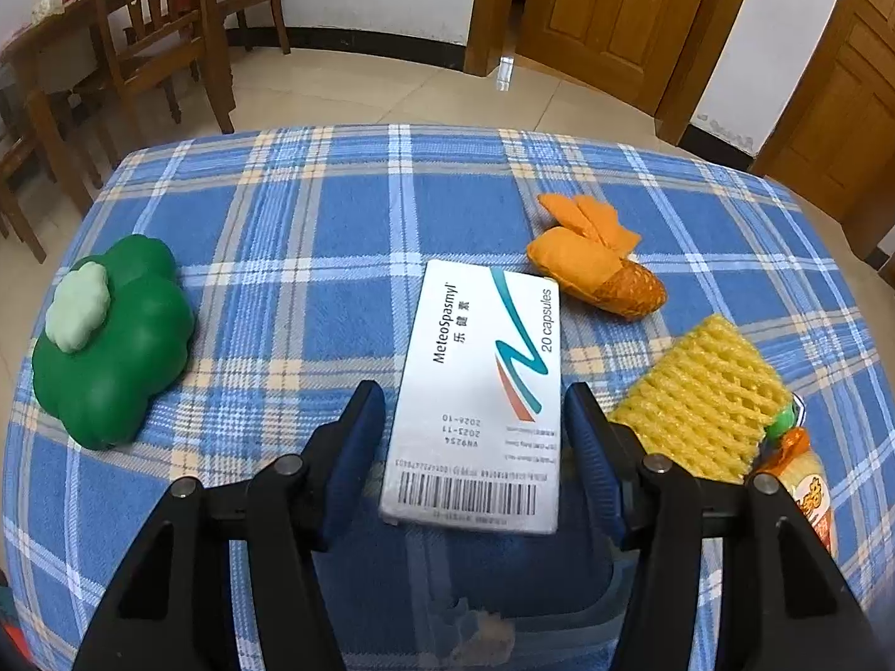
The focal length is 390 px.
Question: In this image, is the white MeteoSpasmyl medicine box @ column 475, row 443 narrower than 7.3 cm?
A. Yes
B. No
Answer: A. Yes

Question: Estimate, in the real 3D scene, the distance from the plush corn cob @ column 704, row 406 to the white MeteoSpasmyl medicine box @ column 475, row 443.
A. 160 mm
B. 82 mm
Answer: B. 82 mm

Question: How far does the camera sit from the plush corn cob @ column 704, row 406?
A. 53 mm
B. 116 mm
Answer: B. 116 mm

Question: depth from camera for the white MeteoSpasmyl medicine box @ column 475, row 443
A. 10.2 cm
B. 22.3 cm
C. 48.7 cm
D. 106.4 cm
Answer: A. 10.2 cm

